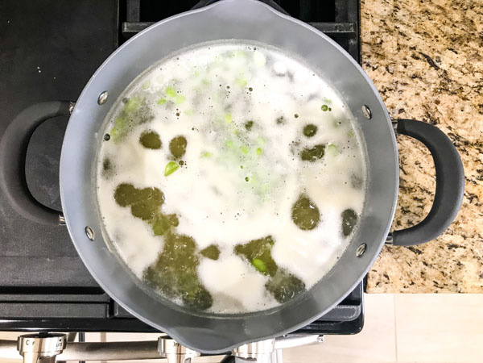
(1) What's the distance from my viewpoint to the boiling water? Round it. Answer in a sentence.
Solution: Looking through the camera, the boiling water is about 22 in away.
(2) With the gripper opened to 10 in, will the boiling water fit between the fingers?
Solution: Yep
